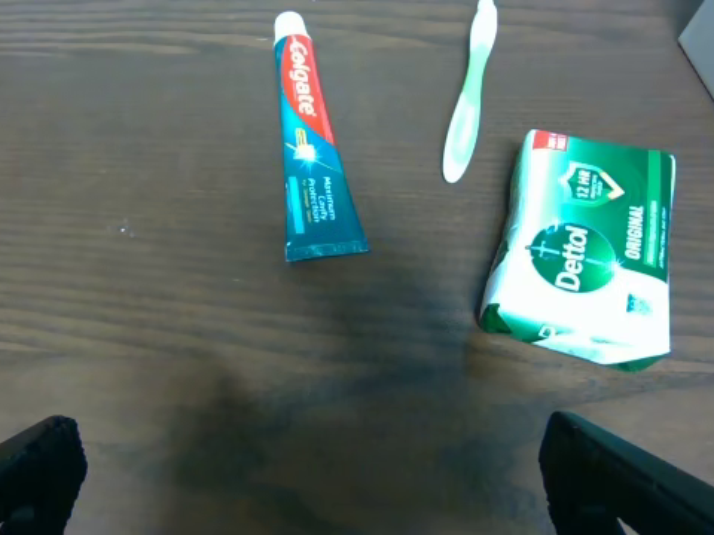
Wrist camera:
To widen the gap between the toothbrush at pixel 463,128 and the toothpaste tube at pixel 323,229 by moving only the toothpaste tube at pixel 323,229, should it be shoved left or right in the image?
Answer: Left.
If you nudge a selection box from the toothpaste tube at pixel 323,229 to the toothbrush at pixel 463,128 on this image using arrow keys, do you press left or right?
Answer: Right.
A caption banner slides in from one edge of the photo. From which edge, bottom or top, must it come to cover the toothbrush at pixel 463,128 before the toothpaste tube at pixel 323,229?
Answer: Top.
